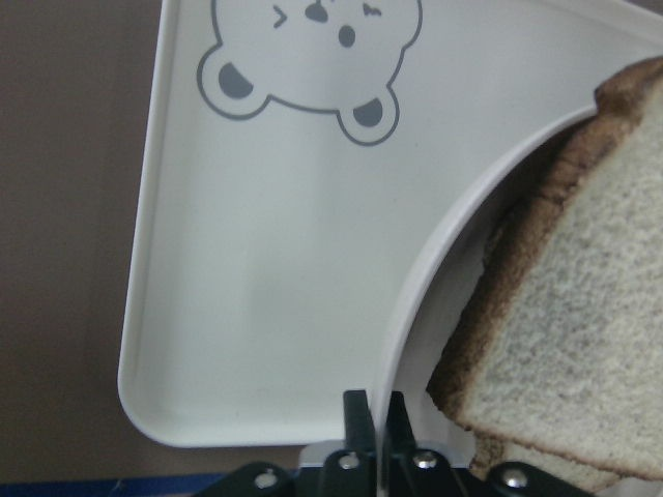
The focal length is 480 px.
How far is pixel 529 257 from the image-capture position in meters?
0.139

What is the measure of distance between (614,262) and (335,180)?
14.4cm

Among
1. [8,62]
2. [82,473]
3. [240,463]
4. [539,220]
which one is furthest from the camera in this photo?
[240,463]

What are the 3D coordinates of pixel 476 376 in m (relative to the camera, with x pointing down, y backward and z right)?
(0.039, -0.149, 0.044)

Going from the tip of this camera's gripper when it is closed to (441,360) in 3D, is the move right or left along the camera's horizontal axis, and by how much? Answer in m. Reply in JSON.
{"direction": "right", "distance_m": 0.023}

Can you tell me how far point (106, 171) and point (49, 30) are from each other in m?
0.063

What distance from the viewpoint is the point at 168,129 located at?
22.2 cm

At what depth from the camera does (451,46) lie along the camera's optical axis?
265 millimetres

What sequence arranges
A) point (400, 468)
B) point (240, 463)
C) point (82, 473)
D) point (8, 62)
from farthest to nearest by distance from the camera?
point (240, 463), point (82, 473), point (8, 62), point (400, 468)

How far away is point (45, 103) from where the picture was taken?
8.18 inches

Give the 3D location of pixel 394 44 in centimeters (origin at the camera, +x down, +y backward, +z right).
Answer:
(-10.9, -25.5, 3.2)

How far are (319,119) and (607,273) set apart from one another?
155 mm

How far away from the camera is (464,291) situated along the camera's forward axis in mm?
163

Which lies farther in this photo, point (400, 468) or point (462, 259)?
point (462, 259)

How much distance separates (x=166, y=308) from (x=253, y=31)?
0.139m

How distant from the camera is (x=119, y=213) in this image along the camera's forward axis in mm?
222

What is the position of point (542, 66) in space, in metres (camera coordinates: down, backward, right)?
(-0.110, -0.286, 0.124)

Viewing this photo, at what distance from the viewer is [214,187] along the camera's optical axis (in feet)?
0.761

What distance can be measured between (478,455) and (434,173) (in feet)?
0.498

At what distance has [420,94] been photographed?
0.262m

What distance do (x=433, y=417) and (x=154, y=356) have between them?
13.4 centimetres

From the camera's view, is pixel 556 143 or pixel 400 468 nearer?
pixel 400 468

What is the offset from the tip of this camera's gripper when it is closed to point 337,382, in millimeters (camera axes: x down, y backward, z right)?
(15, -102, -11)

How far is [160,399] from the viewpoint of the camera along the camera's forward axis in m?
0.232

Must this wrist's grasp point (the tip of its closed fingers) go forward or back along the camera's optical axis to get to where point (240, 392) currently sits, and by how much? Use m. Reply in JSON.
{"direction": "forward", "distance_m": 0.085}

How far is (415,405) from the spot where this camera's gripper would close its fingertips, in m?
0.021

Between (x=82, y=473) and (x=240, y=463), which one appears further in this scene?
(x=240, y=463)
